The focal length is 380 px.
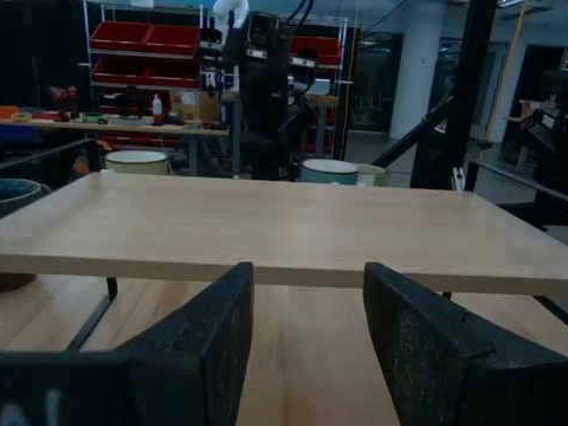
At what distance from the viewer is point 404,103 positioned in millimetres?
3685

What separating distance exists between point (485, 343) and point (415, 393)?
0.071ft

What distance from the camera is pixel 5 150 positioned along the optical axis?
3362 mm

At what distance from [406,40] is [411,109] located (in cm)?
62.5

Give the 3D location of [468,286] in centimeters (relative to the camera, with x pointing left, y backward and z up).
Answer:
(-10.9, -22.7, -4.4)

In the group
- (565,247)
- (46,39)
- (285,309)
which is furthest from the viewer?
(46,39)

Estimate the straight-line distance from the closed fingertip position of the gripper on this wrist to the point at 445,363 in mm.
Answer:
48

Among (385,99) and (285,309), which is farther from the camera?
(385,99)

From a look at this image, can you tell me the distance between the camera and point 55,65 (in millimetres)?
3417

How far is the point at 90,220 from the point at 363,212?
8.28 inches

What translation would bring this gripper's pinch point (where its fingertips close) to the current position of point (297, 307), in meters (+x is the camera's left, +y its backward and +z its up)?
(-0.006, -0.331, -0.088)

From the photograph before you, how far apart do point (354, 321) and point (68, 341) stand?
28.8cm

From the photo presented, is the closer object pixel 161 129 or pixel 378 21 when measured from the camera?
pixel 161 129

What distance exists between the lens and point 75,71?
11.299 ft

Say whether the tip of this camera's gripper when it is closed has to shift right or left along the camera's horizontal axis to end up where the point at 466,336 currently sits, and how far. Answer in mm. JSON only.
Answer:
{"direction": "right", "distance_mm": 22}

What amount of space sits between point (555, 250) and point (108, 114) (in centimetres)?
355.4

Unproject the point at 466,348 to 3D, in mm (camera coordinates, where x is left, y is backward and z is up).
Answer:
(-29, -61, -22)

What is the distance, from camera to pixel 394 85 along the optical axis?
371.4 cm

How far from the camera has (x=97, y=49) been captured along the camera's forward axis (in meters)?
3.099

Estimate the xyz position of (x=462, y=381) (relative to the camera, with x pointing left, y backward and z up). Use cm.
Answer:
(-2.9, -6.1, -2.7)

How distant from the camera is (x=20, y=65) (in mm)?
3398

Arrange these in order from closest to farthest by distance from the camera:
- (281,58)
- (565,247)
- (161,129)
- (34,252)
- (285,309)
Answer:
(34,252)
(565,247)
(285,309)
(281,58)
(161,129)

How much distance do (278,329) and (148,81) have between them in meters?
3.187

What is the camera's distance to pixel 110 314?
15.75 inches

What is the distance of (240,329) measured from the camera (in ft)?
0.270

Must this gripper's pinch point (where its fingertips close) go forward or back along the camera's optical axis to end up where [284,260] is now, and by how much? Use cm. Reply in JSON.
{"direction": "forward", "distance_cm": 12.0}

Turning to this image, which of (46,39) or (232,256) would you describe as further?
(46,39)
